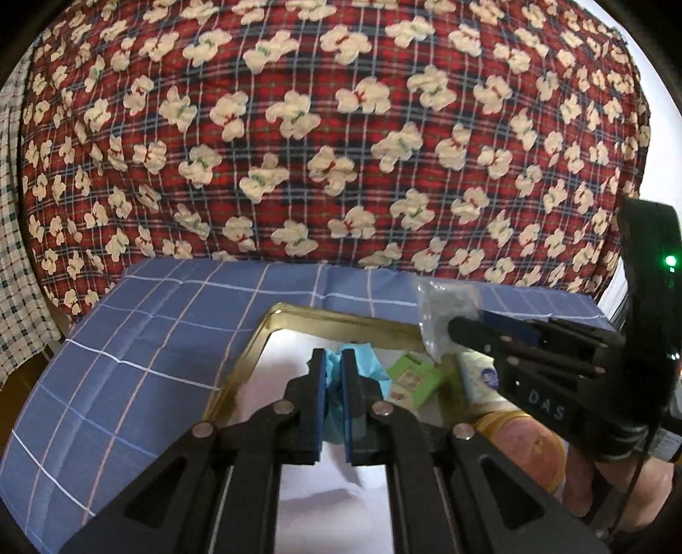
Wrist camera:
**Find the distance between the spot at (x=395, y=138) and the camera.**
323mm.

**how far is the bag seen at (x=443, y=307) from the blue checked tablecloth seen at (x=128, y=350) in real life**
348mm.

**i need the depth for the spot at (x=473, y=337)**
145mm.

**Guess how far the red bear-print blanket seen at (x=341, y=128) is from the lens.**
314mm.

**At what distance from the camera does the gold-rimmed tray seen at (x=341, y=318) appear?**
281mm.

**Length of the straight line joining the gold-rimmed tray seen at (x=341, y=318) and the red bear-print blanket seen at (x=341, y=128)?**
260mm.

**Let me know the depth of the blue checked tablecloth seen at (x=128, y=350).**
247mm.

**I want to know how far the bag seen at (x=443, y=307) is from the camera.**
162mm.

